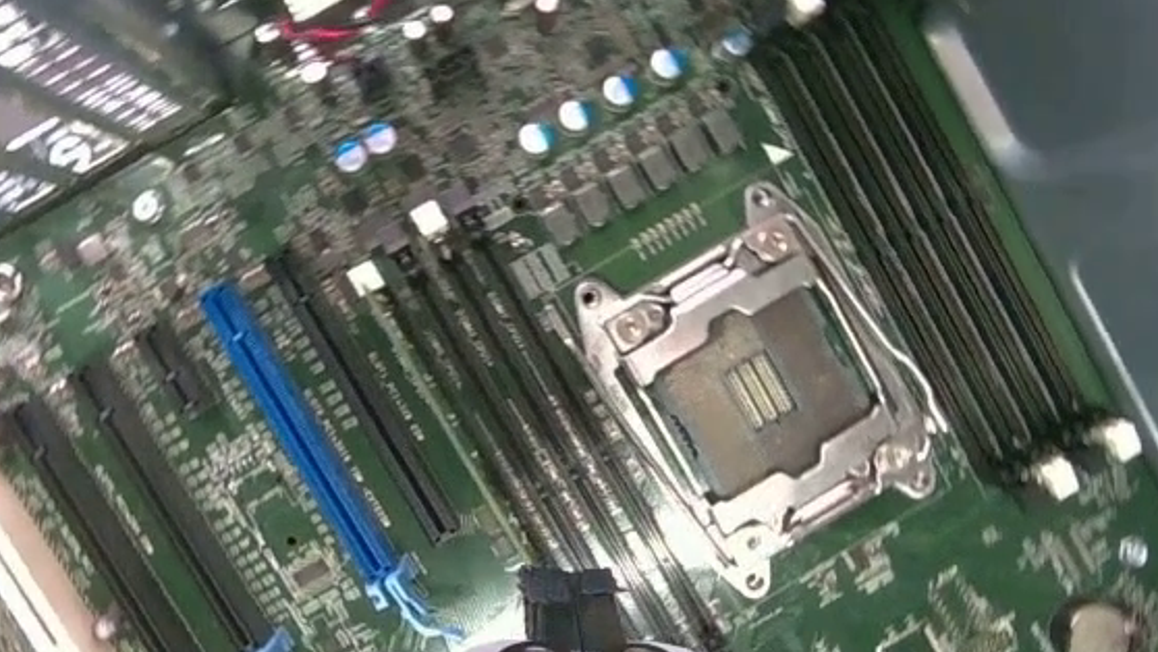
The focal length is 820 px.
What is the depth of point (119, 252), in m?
0.227
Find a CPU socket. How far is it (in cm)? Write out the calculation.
Position in the image: (752, 374)
Edge pixels: (687, 265), (841, 511)
Apparent size = √((841 − 687)² + (511 − 265)²) = 290 px
Physical size ≈ 8.3 cm
Depth = focal length × physical size ÷ apparent size = 820 × 8.3 ÷ 290 = 23.5 cm
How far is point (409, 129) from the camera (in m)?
0.229
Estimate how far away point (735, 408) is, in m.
0.233
